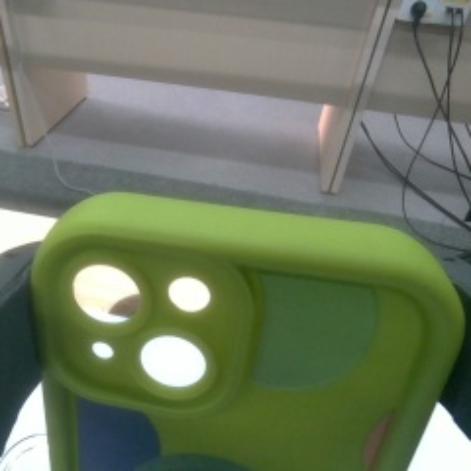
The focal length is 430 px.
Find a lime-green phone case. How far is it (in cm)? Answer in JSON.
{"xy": [250, 330], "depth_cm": 7.7}
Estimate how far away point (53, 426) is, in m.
0.092
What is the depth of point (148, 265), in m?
0.076
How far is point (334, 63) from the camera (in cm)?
129.6
